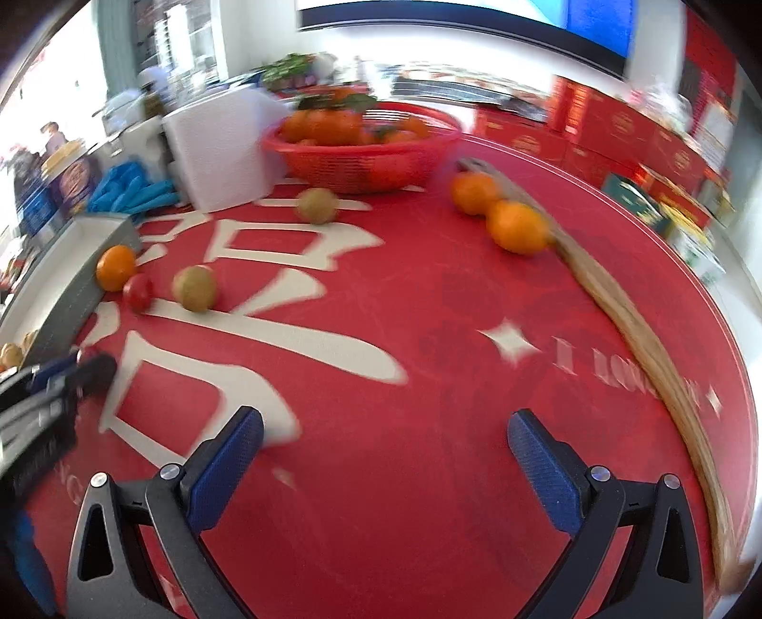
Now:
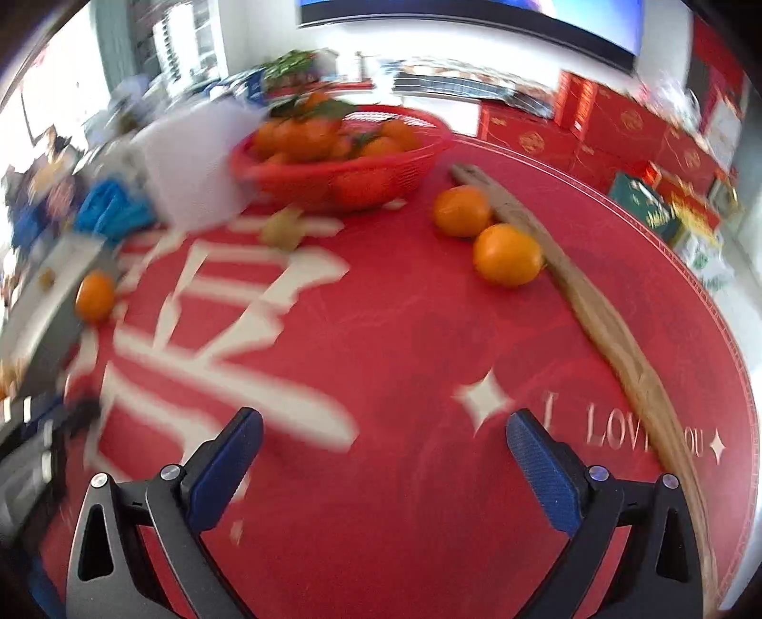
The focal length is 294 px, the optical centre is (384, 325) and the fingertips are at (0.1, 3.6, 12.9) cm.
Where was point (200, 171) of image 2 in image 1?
[229, 152]
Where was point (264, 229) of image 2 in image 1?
[297, 203]
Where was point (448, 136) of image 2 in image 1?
[461, 130]
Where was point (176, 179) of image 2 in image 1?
[205, 159]
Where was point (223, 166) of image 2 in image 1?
[253, 148]
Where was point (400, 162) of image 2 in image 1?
[422, 147]
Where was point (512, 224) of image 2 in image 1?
[520, 203]
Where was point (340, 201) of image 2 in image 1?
[367, 181]
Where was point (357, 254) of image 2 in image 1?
[383, 228]
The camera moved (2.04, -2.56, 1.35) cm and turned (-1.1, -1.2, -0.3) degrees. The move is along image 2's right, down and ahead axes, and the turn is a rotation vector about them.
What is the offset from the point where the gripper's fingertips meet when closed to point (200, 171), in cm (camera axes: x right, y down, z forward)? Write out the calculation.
Match in image 1: (229, 152)
Lens distortion: too large to triangulate
Estimated depth ~ 16.2 cm
Right of the camera ~ -13.4 cm
Down from the camera ~ -11.3 cm
From the fingertips = (right, down, depth) - fingertips = (-13.4, -11.3, 16.2) - (0.1, 3.6, 12.9) = (-13.5, -14.9, 3.3) cm
If I closed now, would that point be between the fingertips? no
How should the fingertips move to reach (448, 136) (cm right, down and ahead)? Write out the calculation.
Match in image 1: (461, 130)
Lens distortion: too large to triangulate
Estimated depth ~ 17.0 cm
Right of the camera ~ 4.5 cm
Down from the camera ~ -13.1 cm
From the fingertips = (right, down, depth) - fingertips = (4.5, -13.1, 17.0) - (0.1, 3.6, 12.9) = (4.4, -16.7, 4.1) cm
If I closed now, would that point be between the fingertips? no
